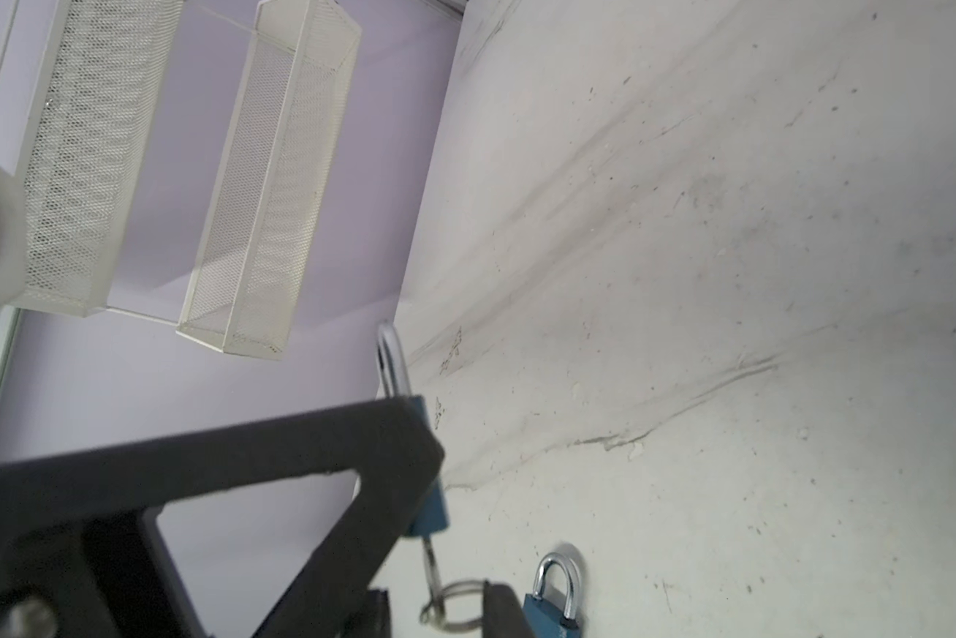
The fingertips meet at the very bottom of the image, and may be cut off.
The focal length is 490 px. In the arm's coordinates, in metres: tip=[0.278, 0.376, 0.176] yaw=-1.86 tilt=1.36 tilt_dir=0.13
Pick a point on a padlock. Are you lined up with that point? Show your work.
Padlock: at (552, 622)
Where the gripper would land, going straight down: (424, 610)
Offset right in the image ≈ -0.133 m (measured parallel to the ground, though from here the point appears right of the landing spot)
Offset up in the image ≈ 0.021 m (measured parallel to the ground, though from here the point appears below the landing spot)
Image right, in the arm's axes = (cos(yaw), sin(yaw)) = (cos(-1.86), sin(-1.86)) = (-0.285, -0.958)
Image up, in the arm's axes = (-sin(yaw), cos(yaw)) = (0.958, -0.285)
Move = offset right * image right + offset up * image up = -0.133 * (-0.285, -0.958) + 0.021 * (0.958, -0.285) = (0.058, 0.121) m
New position = tip + move = (0.278, 0.376) + (0.058, 0.121) = (0.336, 0.497) m
Distance to move = sqrt(0.058^2 + 0.121^2) = 0.134 m
Lined up (within 0.02 m)? 0.134 >= 0.02, so no
